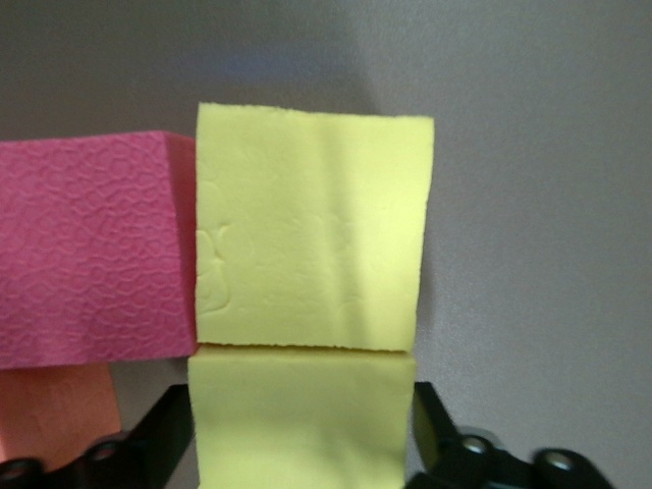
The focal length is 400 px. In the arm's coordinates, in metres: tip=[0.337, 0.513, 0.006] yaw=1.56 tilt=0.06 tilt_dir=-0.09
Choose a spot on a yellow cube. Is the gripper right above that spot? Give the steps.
Yellow cube: at (302, 427)
Going straight down, the gripper lands at: (302, 389)
Offset right in the image: about 0.003 m
Offset up in the image: about 0.015 m (as if seen from straight overhead; perspective puts the point's pixel below the landing spot)
Image right, in the arm's axes = (cos(yaw), sin(yaw)) = (cos(1.56), sin(1.56)) = (0.011, 1.000)
Image up, in the arm's axes = (-sin(yaw), cos(yaw)) = (-1.000, 0.011)
Move = offset right * image right + offset up * image up = 0.003 * (0.011, 1.000) + 0.015 * (-1.000, 0.011) = (-0.015, 0.003) m
New position = tip + move = (0.337, 0.513) + (-0.015, 0.003) = (0.322, 0.516) m
Length of the move = sqrt((-0.015)^2 + 0.003^2) = 0.015 m
Lined up (within 0.02 m)? 0.015 < 0.02, so yes
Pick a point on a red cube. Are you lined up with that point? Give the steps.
Red cube: at (92, 245)
Going straight down, the gripper lands at: (302, 389)
Offset right in the image: about -0.052 m
Offset up in the image: about 0.069 m
Image right, in the arm's axes = (cos(yaw), sin(yaw)) = (cos(1.56), sin(1.56)) = (0.011, 1.000)
Image up, in the arm's axes = (-sin(yaw), cos(yaw)) = (-1.000, 0.011)
Move = offset right * image right + offset up * image up = -0.052 * (0.011, 1.000) + 0.069 * (-1.000, 0.011) = (-0.070, -0.051) m
New position = tip + move = (0.337, 0.513) + (-0.070, -0.051) = (0.267, 0.462) m
Length of the move = sqrt((-0.070)^2 + (-0.051)^2) = 0.087 m
Lined up (within 0.02 m)? 0.087 >= 0.02, so no
